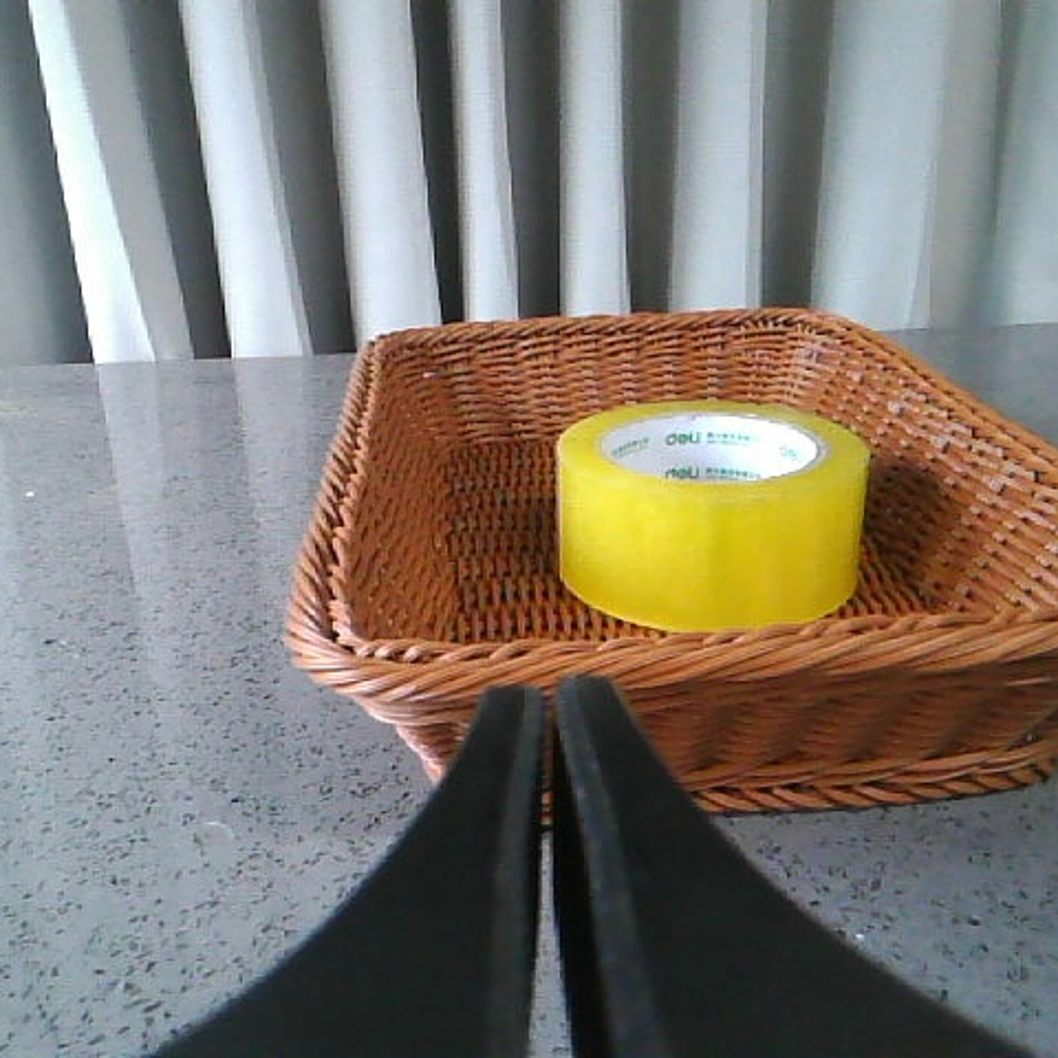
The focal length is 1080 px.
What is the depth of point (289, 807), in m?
0.296
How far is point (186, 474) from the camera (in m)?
0.539
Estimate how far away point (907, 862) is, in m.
0.272
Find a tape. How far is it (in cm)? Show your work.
Position in the image: (706, 512)
Edges: (558, 515), (860, 515)
Apparent size = 860 - 558 = 302 px
Real size ≈ 10.3 cm
Distance from the camera = focal length × real size / apparent size = 1080 × 10.3 / 302 = 36.8 cm
